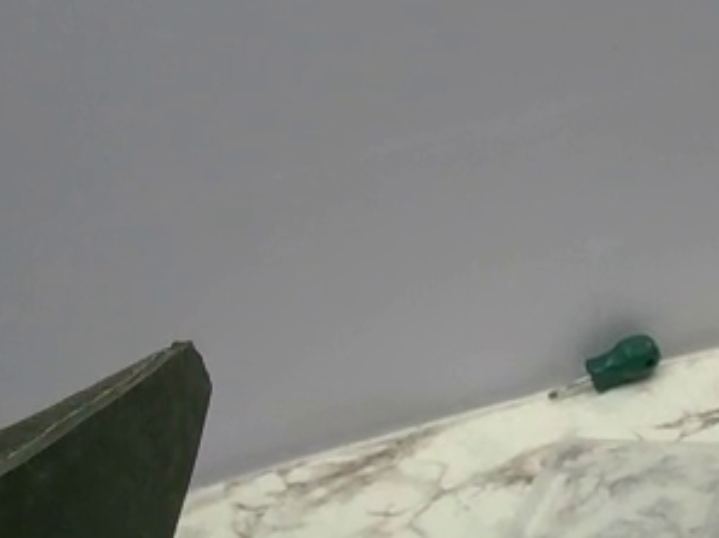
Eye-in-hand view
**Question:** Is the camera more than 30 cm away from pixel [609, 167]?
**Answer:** yep

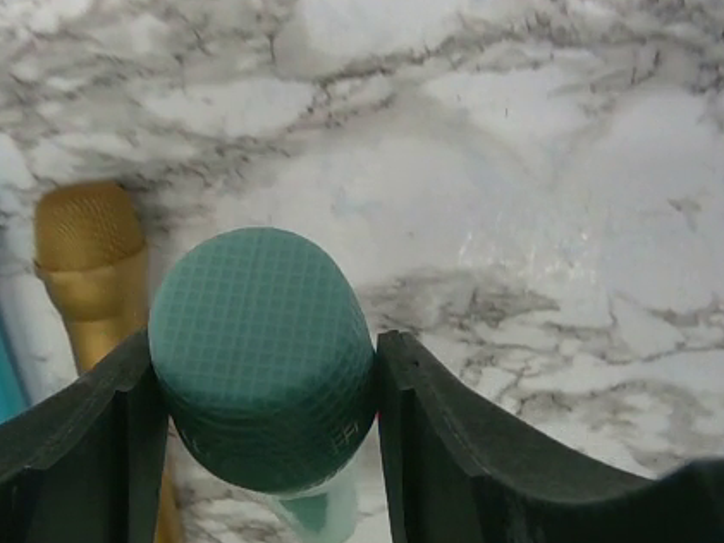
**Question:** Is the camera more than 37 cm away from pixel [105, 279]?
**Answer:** nope

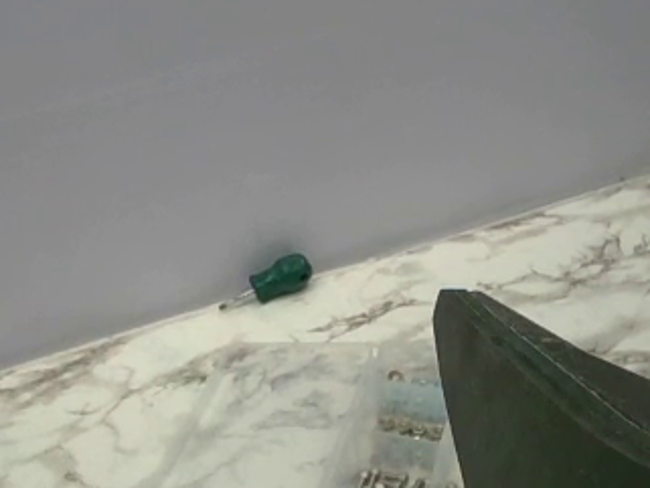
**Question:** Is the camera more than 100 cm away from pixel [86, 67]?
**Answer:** nope

